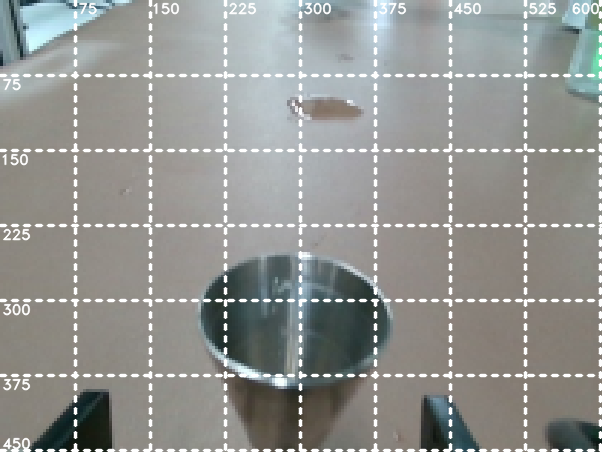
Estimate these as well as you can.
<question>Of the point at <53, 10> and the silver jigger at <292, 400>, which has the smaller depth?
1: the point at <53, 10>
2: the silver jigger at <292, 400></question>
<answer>2</answer>
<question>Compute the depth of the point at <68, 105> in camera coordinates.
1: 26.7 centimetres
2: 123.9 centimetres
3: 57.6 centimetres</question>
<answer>3</answer>
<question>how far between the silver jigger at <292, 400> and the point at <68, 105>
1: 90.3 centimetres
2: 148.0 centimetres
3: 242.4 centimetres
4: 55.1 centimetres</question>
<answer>4</answer>
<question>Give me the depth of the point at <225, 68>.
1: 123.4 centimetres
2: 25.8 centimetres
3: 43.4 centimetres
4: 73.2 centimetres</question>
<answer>4</answer>
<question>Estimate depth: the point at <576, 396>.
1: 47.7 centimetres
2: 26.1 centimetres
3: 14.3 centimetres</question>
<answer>2</answer>
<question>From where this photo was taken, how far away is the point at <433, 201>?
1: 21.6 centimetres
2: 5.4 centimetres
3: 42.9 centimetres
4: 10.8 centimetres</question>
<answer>3</answer>
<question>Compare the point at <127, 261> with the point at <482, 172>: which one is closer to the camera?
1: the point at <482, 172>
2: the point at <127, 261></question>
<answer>2</answer>
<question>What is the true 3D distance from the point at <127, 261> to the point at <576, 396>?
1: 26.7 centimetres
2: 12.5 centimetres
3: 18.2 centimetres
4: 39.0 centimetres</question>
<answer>1</answer>
